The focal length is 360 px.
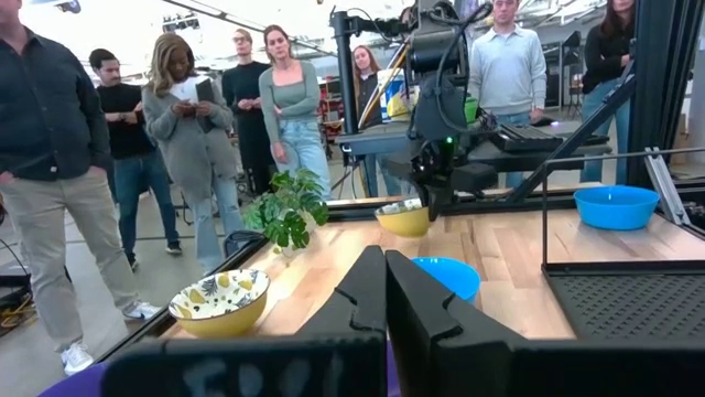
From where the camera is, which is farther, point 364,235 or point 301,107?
point 301,107

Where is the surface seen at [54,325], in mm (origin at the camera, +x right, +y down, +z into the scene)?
(-1428, 587, 1673)

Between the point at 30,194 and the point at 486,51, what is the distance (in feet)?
8.154

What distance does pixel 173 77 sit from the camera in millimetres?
2107

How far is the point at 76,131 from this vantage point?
1564mm

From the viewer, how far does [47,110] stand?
146.5cm

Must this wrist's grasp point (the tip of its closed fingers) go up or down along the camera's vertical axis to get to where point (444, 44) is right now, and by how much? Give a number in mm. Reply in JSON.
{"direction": "up", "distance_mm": 208}

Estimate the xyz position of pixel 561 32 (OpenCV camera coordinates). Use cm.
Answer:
(180.1, -148.2, 309.5)

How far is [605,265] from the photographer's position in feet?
1.732

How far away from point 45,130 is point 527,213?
183.2cm

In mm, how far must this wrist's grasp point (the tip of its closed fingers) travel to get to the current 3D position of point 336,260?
495

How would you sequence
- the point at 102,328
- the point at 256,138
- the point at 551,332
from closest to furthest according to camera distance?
1. the point at 551,332
2. the point at 102,328
3. the point at 256,138

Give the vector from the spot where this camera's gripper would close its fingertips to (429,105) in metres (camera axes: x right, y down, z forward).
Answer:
(0.084, -0.143, 0.348)

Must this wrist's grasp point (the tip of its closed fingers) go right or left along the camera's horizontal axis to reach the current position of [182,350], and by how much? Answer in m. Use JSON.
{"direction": "left", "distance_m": 0.026}

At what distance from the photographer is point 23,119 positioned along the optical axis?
141.8cm

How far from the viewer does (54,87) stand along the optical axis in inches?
58.22

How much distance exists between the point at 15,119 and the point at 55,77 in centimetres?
22.8

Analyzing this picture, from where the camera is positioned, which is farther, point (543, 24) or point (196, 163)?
point (543, 24)

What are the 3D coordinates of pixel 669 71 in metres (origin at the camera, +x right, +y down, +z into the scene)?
(0.611, -0.254, 0.688)

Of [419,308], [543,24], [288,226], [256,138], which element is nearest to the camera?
[419,308]

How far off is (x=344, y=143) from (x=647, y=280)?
85.7 cm

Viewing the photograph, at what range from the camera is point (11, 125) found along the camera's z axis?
1397 millimetres

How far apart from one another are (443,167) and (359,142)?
63.8cm

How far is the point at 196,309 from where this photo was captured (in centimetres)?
44.8

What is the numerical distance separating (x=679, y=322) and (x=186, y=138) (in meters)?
2.358

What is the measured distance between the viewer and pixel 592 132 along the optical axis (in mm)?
740

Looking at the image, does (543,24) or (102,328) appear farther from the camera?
(543,24)
